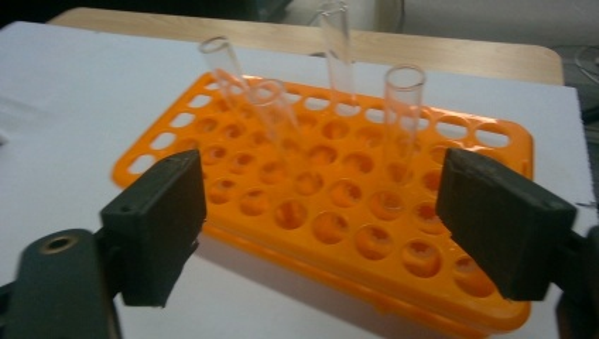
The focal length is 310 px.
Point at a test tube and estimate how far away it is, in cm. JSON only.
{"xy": [334, 37], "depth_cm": 16.9}
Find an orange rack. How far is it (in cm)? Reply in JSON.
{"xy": [356, 232], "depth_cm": 15.3}
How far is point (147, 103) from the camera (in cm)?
33.0
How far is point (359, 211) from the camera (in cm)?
16.1
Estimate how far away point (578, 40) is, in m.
1.38
